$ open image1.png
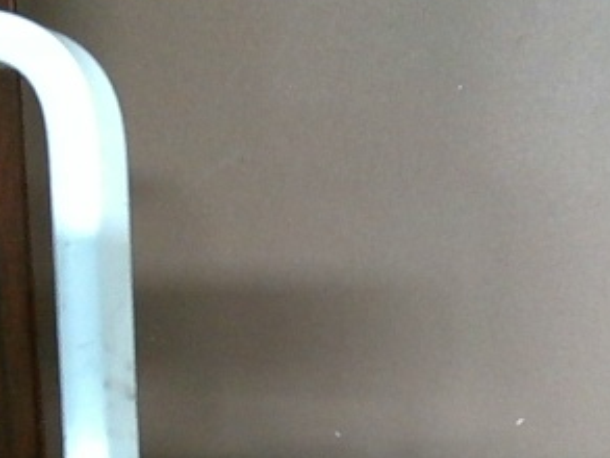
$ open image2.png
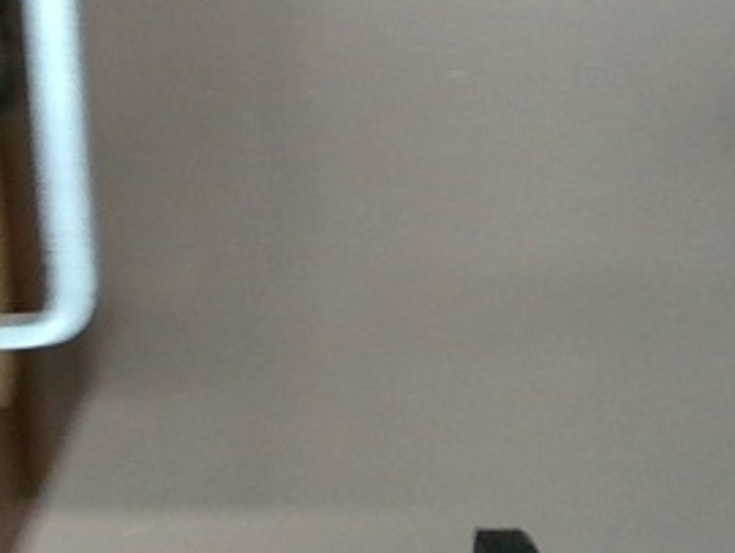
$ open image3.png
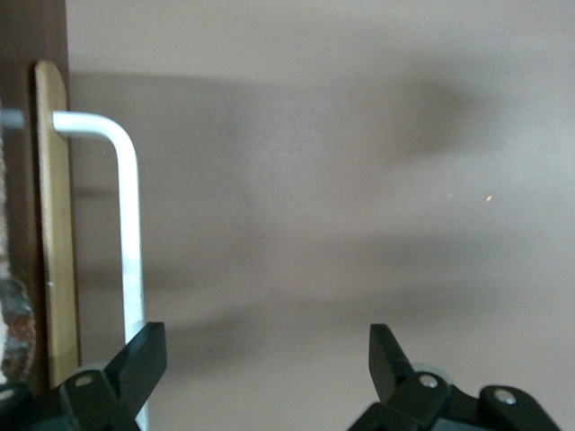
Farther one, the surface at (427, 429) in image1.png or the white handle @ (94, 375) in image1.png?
The surface at (427, 429) in image1.png
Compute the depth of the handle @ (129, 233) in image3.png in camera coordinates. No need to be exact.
181 mm
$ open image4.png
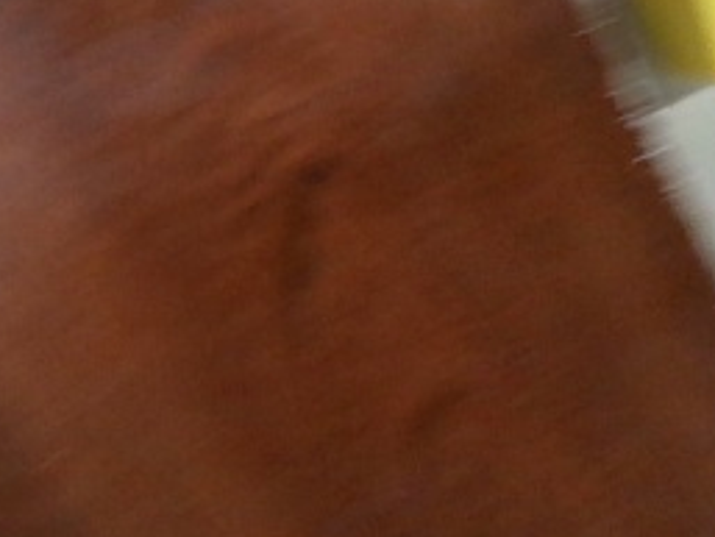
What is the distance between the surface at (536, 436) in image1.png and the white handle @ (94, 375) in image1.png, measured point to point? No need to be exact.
174 mm
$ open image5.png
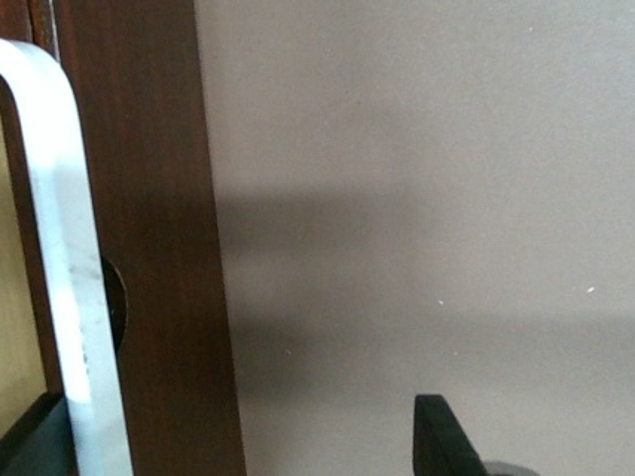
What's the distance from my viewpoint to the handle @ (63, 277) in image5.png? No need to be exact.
133 mm
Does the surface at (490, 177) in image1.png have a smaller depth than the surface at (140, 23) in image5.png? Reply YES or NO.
NO
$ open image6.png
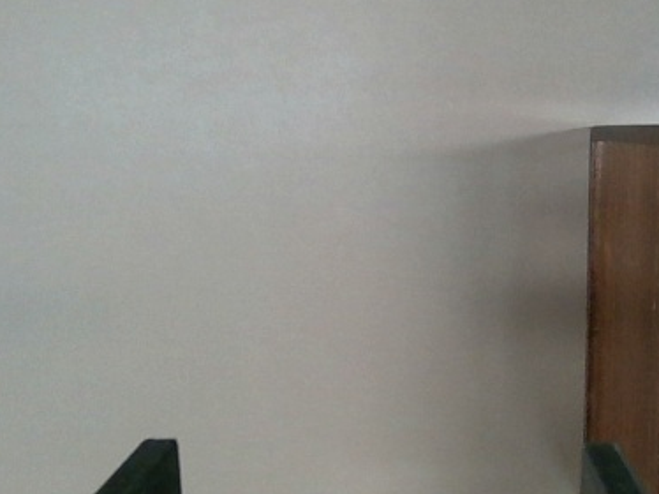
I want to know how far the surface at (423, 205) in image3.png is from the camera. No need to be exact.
336 mm
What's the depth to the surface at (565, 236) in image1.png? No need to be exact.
250 mm
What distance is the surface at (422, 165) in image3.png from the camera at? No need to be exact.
335 mm
